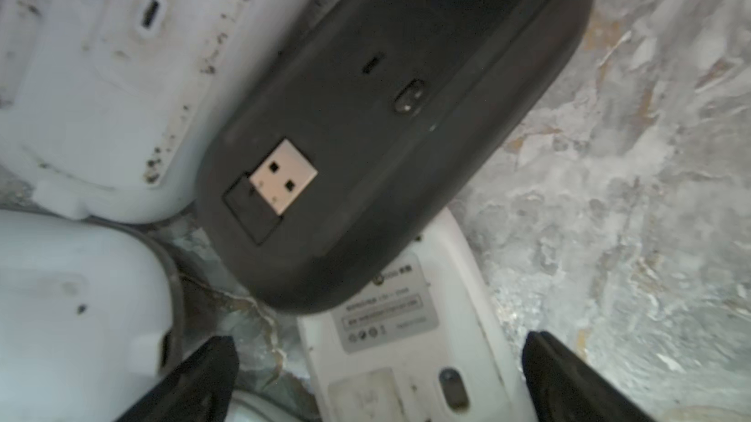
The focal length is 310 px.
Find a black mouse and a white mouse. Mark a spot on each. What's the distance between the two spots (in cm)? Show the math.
Black mouse: pixel (398, 104), depth: about 7.1 cm
White mouse: pixel (414, 365), depth: about 8.0 cm
Gap across the image: about 6.2 cm
Depth gap = 8.0 - 7.1 = 0.9 cm
Straight-line distance = sqrt(gap across the image^2 + depth gap^2) = sqrt(6.2^2 + 0.9^2) = 6.3 cm
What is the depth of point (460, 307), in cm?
7.9
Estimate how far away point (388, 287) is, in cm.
8.1
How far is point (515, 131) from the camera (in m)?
0.10
